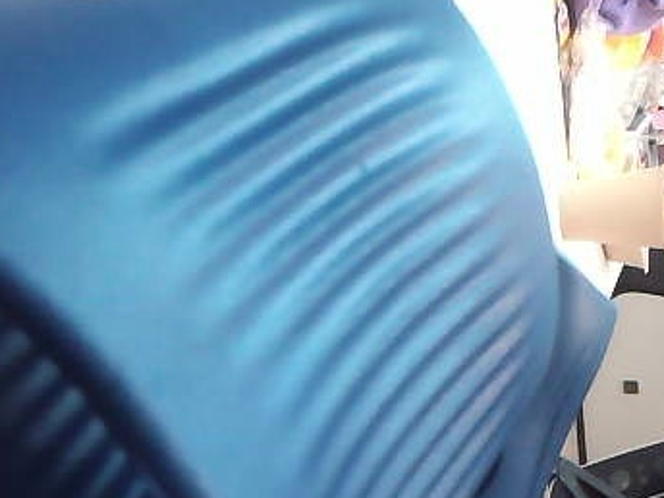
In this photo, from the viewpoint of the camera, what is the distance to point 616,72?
912 millimetres

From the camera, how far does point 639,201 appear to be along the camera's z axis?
756 mm

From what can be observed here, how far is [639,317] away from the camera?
435.2 centimetres

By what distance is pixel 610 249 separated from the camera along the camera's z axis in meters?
1.099

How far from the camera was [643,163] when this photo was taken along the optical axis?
116.5 centimetres

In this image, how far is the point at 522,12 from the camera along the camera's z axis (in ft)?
2.133

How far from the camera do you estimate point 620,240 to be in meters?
0.776

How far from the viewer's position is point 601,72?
86.6cm
